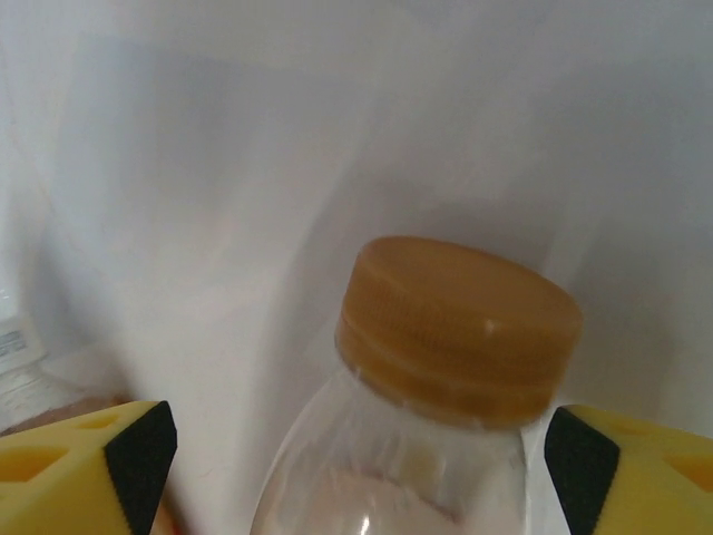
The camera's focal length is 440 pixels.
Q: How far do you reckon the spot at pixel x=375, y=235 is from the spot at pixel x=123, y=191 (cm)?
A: Approx. 9.5 cm
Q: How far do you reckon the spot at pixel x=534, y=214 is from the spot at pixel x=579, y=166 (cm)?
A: Approx. 1.3 cm
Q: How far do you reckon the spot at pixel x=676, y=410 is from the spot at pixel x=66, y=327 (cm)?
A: Approx. 21.8 cm
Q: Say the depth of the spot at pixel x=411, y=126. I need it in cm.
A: Approx. 9.9 cm
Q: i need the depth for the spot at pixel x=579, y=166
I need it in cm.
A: Approx. 8.6 cm
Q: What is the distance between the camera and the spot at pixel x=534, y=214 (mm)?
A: Approx. 92 mm
